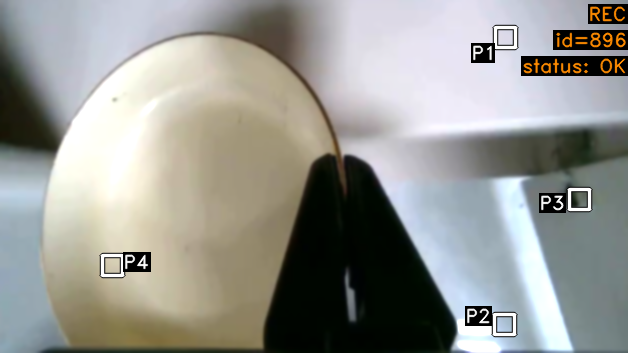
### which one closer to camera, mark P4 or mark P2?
mark P4

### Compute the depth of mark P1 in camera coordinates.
18.1 cm

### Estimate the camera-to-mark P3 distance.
33.4 cm

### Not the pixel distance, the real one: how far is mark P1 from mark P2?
48.0 cm

